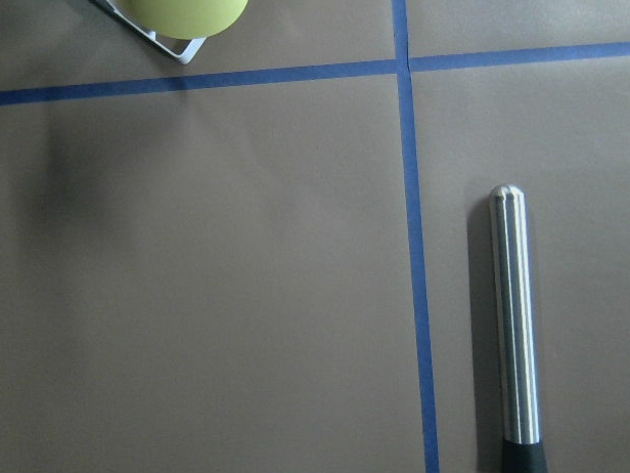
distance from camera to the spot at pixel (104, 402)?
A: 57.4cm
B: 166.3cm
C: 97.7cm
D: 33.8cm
D: 33.8cm
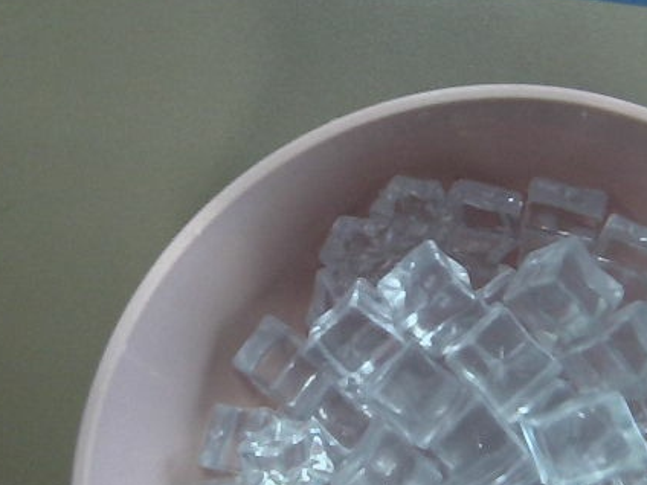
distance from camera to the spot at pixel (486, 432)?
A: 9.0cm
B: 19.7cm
B: 19.7cm
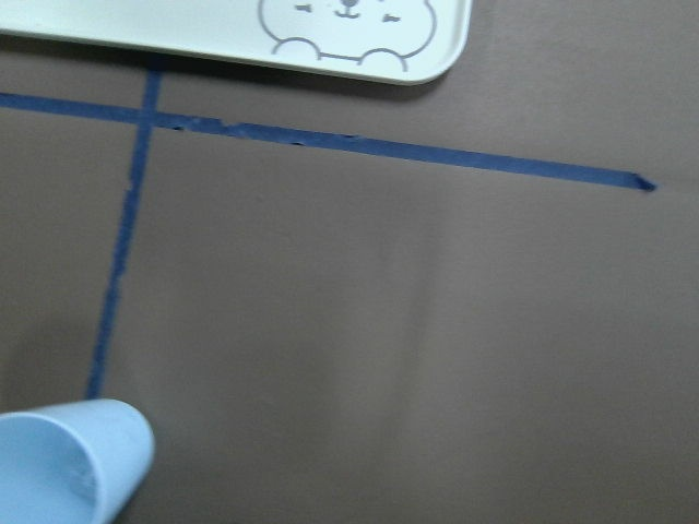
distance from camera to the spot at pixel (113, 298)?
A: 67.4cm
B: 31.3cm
B: 31.3cm
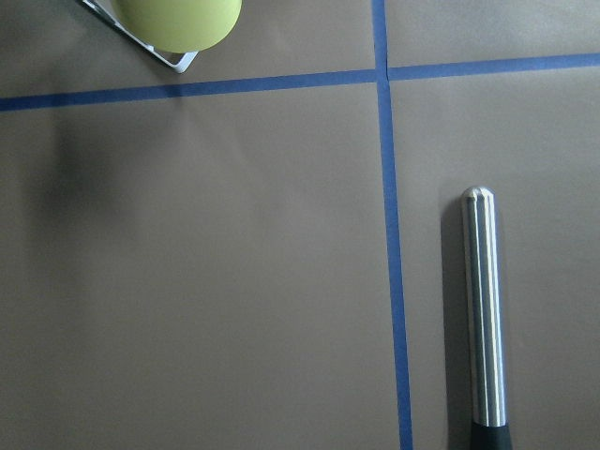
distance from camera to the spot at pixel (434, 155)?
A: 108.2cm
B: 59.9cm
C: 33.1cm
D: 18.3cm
C: 33.1cm
